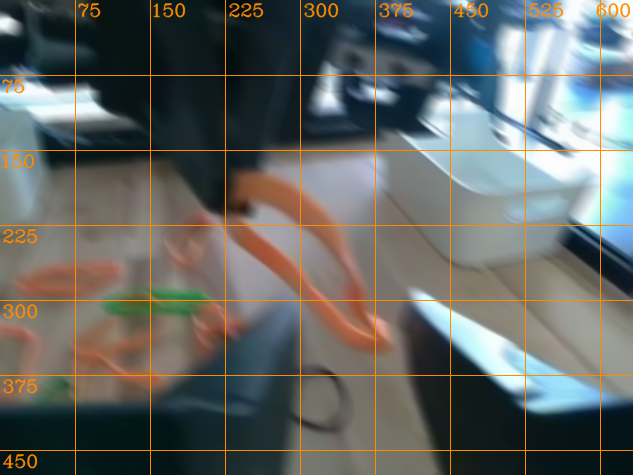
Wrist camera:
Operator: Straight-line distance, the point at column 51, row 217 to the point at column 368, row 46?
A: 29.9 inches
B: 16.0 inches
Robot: B
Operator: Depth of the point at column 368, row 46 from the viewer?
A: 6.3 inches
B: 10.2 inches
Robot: A
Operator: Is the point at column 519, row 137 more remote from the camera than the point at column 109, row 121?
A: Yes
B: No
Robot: A
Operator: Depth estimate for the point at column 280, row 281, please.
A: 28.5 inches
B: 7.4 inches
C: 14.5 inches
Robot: C
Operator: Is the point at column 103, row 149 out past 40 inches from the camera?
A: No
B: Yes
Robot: A
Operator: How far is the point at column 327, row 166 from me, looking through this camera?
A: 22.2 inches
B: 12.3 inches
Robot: A
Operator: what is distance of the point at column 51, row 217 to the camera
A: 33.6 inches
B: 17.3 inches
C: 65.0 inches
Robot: B
